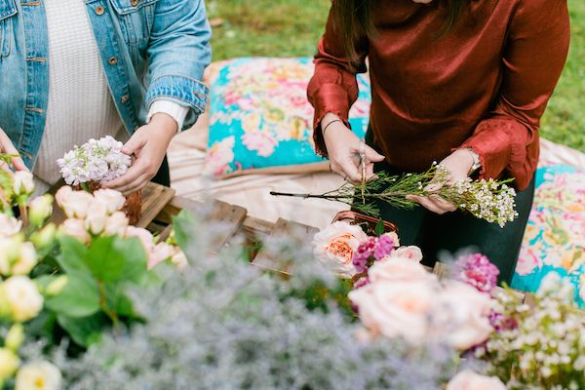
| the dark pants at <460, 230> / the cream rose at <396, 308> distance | 0.98 m |
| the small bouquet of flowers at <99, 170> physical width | 0.11 m |
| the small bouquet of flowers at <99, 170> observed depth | 1.55 m |
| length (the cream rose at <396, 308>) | 0.10 m |
